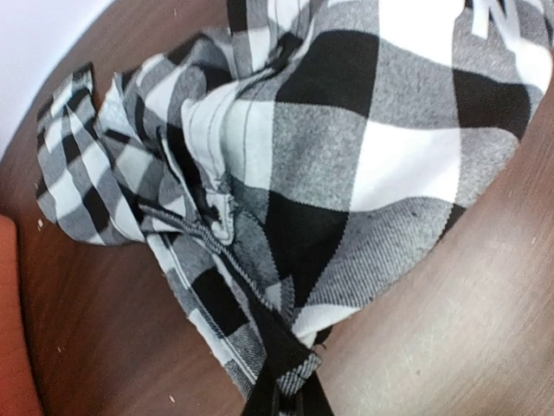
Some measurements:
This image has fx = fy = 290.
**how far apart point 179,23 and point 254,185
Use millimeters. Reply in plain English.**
The 3D distance between point 179,23 and point 254,185 comes to 245mm.

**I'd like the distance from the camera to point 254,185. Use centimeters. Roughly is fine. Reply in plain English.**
Seen from the camera, point 254,185 lies at a depth of 12cm.

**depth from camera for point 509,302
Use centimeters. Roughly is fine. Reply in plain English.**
The distance between the lens and point 509,302 is 17cm.

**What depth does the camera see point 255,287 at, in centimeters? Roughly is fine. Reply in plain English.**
Point 255,287 appears at a camera distance of 12cm.

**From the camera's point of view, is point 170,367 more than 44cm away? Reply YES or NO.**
NO

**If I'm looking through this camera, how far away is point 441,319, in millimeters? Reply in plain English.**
Seen from the camera, point 441,319 lies at a depth of 176mm.

